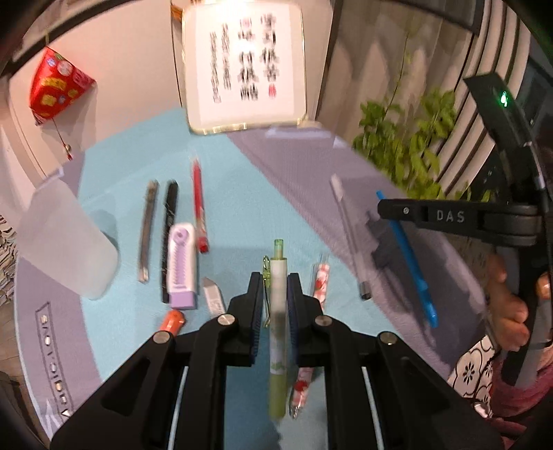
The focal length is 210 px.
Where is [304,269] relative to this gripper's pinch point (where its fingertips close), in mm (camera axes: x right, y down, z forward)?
(23, 3, 50)

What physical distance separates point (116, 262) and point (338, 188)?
258mm

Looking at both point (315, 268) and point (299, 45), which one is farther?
point (299, 45)

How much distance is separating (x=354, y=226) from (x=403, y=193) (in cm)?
10.9

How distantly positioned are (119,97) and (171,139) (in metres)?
0.35

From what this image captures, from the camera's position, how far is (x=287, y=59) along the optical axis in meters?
0.26

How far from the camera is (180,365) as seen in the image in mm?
60

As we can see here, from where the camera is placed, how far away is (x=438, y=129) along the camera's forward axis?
409mm

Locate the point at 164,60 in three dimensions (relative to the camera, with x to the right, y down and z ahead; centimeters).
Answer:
(-30.0, -43.8, 37.2)

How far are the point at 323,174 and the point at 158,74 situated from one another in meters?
0.53

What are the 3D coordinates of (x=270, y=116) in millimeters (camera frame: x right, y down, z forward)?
(-12, -173, 303)

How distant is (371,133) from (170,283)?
508mm

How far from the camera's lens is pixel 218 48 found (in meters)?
0.23

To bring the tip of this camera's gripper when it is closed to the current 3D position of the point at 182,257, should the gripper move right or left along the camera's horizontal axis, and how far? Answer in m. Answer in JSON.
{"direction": "left", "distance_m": 0.079}

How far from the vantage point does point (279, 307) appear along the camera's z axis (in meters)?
0.11

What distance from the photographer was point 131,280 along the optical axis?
15.8 centimetres

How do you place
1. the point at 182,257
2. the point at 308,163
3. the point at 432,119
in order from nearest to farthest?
1. the point at 182,257
2. the point at 308,163
3. the point at 432,119

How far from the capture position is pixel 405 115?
1.725 feet

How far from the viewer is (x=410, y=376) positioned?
4.5 centimetres

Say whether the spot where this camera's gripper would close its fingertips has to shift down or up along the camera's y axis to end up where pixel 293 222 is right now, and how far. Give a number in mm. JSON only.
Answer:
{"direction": "up", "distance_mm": 38}

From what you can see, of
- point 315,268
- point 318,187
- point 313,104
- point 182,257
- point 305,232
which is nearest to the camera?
point 182,257

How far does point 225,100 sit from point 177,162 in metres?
0.12

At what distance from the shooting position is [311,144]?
11.47 inches

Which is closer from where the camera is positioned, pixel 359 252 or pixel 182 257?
pixel 182 257

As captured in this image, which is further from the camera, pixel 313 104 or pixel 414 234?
pixel 313 104

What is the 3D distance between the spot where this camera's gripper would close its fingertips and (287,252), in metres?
0.06

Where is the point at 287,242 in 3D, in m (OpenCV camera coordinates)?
(0.008, 0.015, 0.196)
